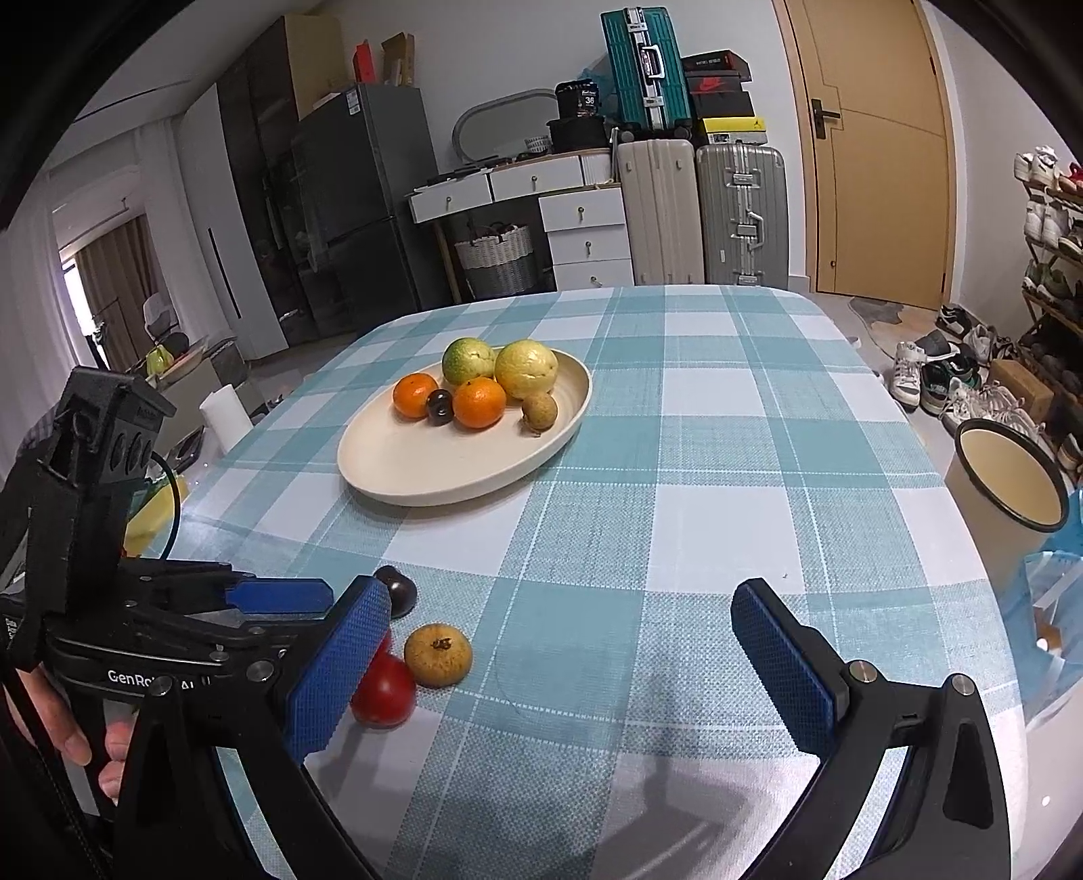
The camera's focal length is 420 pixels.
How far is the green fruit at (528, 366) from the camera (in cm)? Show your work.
True size ≈ 5.1 cm
Endpoints: (494, 376), (556, 359)
Size in the image = √((556 - 494)² + (376 - 359)²) = 64 px
Depth = focal length · true size / size in the image = 420 · 5.1 / 64 = 33.5 cm
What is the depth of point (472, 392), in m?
0.301
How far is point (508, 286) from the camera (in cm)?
185.3
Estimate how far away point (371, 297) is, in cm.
198.0
